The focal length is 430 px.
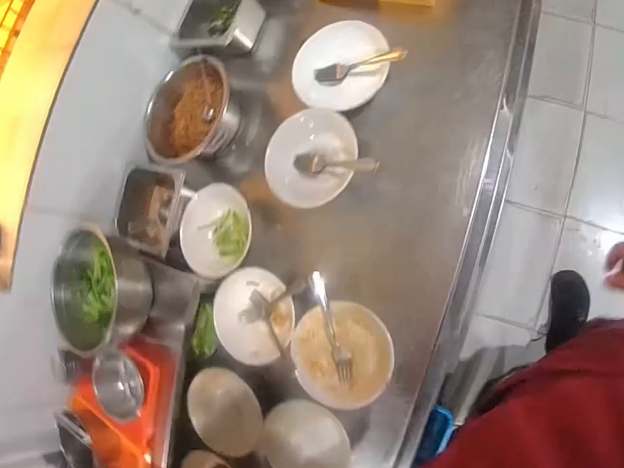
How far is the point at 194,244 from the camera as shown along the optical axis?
769 millimetres

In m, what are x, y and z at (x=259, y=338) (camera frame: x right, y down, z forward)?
(-0.088, 0.172, 0.695)

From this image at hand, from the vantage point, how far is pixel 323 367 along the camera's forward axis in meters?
0.65

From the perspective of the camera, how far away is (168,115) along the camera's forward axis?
82.7cm

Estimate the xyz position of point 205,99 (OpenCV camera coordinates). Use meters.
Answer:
(-0.209, -0.257, 0.787)

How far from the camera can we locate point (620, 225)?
1.17 metres

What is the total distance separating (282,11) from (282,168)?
0.38 m

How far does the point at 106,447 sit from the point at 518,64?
1.25 m

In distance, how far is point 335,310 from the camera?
0.65m

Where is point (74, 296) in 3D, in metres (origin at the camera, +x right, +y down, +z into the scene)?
(-0.442, 0.110, 0.701)

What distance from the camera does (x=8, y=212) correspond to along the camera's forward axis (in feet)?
2.15

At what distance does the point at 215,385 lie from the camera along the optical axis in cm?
70.4

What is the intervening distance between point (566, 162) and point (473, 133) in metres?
0.87

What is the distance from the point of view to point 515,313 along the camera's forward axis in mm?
1274

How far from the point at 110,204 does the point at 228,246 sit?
0.872 ft

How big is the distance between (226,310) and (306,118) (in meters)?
0.34

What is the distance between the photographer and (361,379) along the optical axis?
0.63 metres

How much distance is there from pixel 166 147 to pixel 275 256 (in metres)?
0.33
